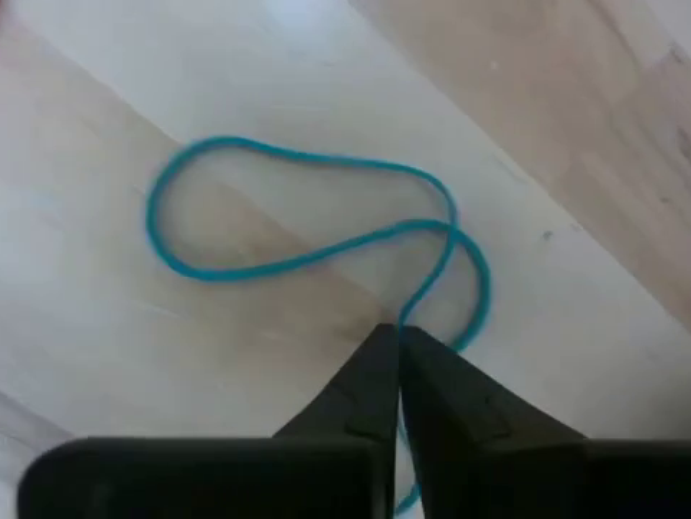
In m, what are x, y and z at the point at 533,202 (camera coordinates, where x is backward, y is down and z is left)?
(-0.107, -0.013, -0.043)

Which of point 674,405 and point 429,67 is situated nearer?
point 429,67

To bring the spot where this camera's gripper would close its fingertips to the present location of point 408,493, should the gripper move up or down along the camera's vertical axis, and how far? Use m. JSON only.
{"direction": "down", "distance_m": 0.042}

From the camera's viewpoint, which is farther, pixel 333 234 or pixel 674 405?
pixel 674 405

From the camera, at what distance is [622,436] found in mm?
126

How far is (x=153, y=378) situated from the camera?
4.13 inches

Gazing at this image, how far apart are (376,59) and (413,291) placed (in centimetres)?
5.1

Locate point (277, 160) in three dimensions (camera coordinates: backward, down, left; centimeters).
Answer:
(-9.7, -2.0, 1.4)

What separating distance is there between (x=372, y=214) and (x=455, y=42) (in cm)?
3.9

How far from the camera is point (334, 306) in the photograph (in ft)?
0.350

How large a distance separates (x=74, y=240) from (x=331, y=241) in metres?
0.053

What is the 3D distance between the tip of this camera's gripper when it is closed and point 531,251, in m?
0.038

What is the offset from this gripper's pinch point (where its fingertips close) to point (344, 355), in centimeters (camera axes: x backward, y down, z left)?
(-0.1, 0.3, 1.3)

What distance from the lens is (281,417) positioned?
0.366 feet

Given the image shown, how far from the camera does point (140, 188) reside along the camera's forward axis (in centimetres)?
9.5

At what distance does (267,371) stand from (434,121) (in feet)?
0.220

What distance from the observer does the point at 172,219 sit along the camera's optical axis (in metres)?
0.097

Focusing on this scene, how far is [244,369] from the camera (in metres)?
0.107

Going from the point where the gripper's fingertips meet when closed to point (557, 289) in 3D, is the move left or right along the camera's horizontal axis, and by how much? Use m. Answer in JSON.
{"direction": "right", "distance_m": 0.039}

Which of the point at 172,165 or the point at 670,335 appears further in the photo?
the point at 670,335

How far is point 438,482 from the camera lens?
0.246 ft

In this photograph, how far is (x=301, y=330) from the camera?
0.107 metres

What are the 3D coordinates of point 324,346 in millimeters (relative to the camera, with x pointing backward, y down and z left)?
(-109, 20, 5)

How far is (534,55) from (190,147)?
0.075 m

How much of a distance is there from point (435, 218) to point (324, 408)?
54 millimetres
